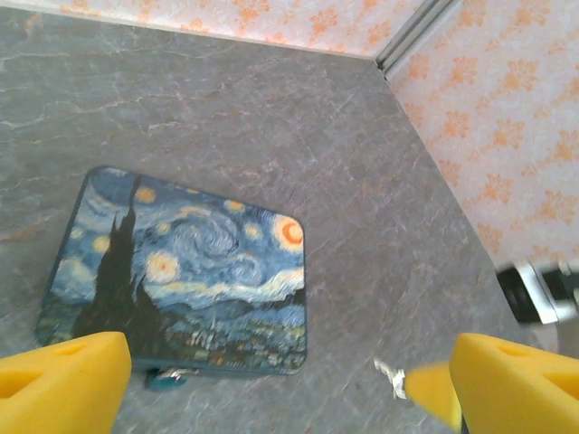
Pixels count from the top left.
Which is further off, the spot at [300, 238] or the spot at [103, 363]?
The spot at [300, 238] is the farther one.
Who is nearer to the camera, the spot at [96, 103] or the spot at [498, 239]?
The spot at [96, 103] is closer.
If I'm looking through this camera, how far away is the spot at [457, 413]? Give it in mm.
Close to 199 mm.
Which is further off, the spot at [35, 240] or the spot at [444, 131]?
The spot at [444, 131] is the more distant one.
